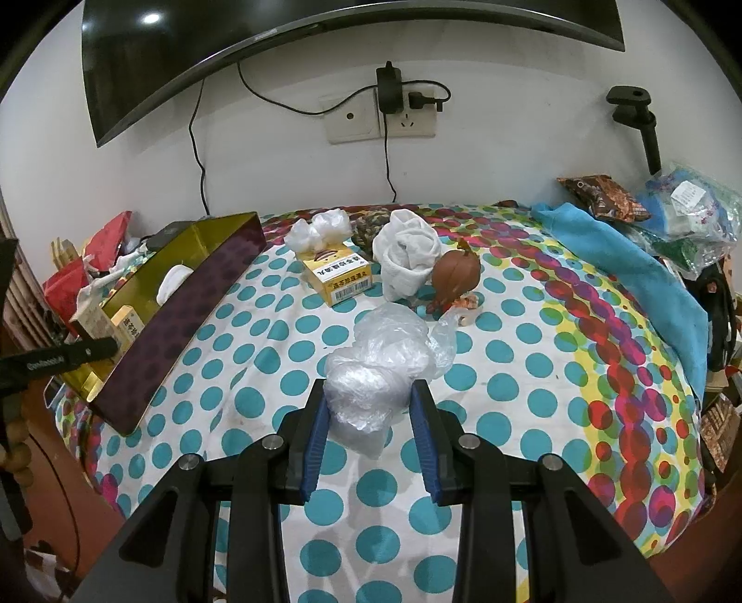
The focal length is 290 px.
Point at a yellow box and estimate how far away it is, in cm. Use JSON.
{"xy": [338, 273], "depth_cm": 26.0}
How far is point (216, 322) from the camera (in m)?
0.282
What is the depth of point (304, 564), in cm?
11.7
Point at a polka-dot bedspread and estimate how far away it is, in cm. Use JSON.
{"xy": [562, 367], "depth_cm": 18.5}
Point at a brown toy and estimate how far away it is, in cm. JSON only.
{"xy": [457, 273], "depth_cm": 21.0}
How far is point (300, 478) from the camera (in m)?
0.066
